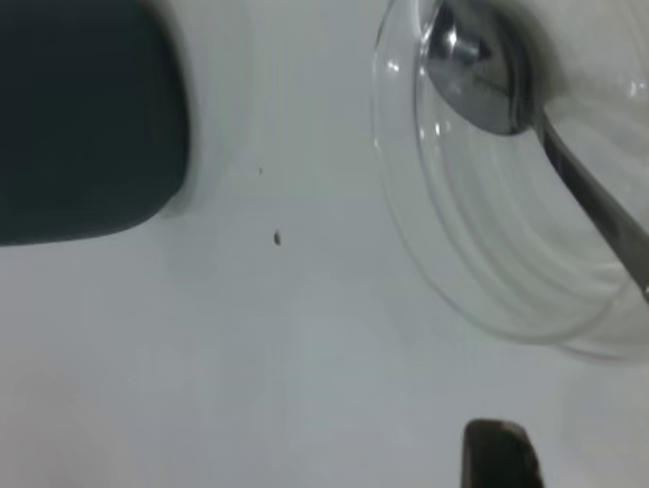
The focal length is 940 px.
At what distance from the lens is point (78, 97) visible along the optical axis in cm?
30.0

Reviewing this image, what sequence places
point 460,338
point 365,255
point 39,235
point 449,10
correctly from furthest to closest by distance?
point 39,235 > point 365,255 > point 460,338 > point 449,10

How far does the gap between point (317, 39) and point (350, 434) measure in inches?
4.55

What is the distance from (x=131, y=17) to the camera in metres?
0.321

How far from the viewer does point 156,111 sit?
315mm

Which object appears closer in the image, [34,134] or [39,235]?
[34,134]

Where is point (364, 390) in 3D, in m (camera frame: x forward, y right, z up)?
(0.269, 0.011, -0.042)

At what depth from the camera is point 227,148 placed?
0.310 m

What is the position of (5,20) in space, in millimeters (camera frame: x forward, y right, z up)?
(299, -101, 70)

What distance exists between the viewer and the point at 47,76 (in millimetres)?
296

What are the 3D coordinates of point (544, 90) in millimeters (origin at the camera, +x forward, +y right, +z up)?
(185, 43, 30)

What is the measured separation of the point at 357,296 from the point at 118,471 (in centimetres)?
28.9

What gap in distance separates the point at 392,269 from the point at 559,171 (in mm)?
68

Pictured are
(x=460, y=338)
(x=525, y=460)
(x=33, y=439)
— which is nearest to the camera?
(x=525, y=460)

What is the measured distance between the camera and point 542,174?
191 mm

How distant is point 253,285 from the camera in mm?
315

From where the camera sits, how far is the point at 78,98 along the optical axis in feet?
0.984

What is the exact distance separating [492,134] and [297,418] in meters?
0.145

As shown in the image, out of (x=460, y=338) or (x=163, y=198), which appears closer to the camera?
(x=460, y=338)

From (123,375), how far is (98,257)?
5.9cm

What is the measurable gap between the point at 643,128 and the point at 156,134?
0.188m

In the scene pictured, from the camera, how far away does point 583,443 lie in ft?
0.649

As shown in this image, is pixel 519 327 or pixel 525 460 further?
pixel 519 327
